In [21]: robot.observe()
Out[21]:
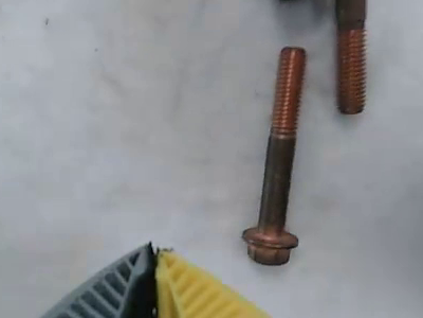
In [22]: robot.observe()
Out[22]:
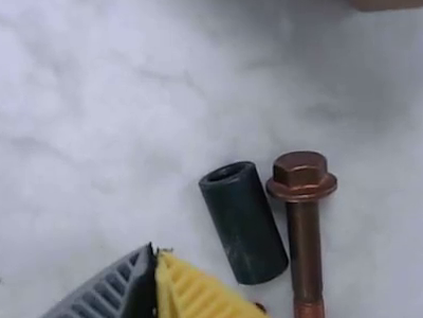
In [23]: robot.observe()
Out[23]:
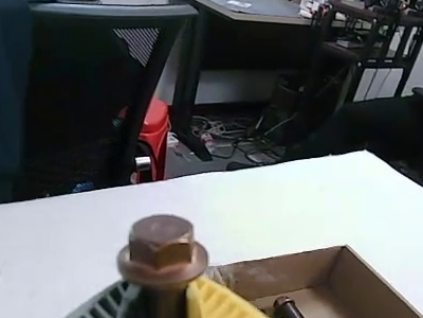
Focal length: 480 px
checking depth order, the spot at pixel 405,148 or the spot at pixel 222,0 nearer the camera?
spot at pixel 405,148
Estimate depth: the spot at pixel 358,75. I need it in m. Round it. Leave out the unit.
2.15
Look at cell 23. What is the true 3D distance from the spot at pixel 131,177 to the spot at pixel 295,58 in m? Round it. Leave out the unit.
2.05
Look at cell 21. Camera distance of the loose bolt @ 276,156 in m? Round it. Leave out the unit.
0.17
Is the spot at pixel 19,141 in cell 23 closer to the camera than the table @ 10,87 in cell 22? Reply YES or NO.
NO.
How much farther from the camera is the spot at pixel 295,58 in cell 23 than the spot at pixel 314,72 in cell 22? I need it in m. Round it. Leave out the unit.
2.60
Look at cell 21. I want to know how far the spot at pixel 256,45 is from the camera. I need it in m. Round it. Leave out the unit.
0.17
